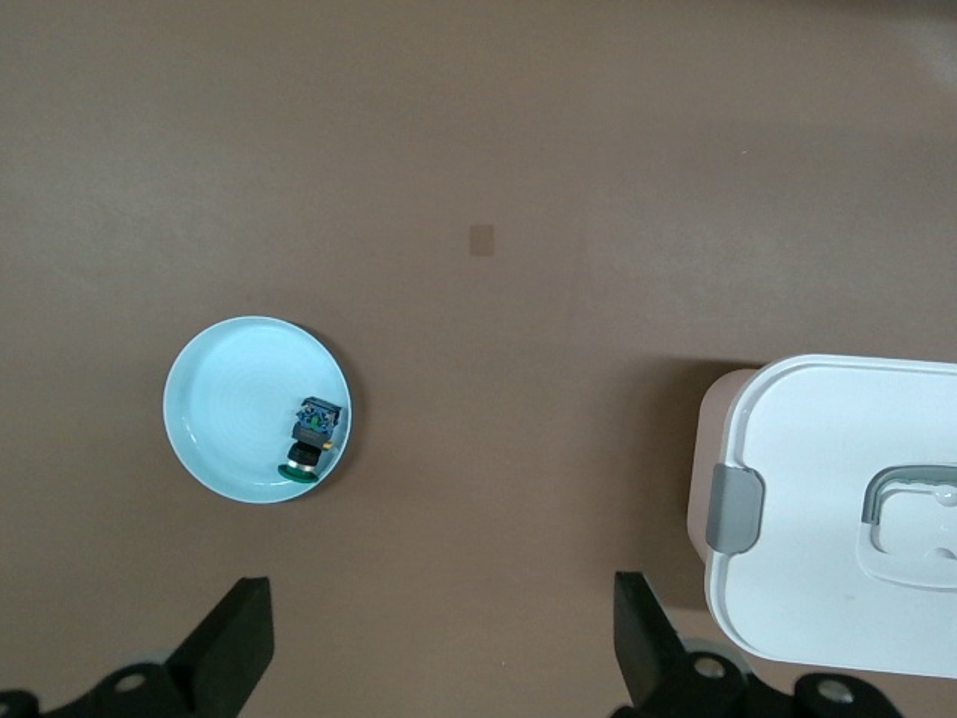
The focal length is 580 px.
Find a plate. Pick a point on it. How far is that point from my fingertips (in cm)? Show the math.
Where the fingertips would meet: at (446, 584), depth ≈ 16.4 cm
Plate: at (225, 412), depth ≈ 58.1 cm
Forward = object depth - fingertip depth = 58.1 - 16.4 = 41.7 cm
Right of the fingertips ≈ -25.0 cm
Down from the fingertips ≈ -1.6 cm
Total distance = sqrt(forward^2 + right^2 + down^2) = sqrt(41.7^2 + (-25.0)^2 + (-1.6)^2) = 48.6 cm
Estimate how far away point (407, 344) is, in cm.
57.6
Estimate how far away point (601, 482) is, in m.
0.584
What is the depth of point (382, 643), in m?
0.603
